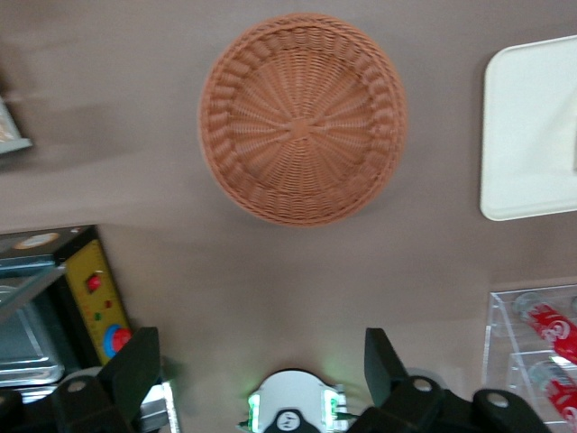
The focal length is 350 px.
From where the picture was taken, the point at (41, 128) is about 558 mm away.
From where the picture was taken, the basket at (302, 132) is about 534 mm away.
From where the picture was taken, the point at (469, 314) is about 664 mm away.
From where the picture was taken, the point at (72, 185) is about 593 mm away.
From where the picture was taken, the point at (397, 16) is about 484 mm away.
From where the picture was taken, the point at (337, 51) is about 484 mm away.
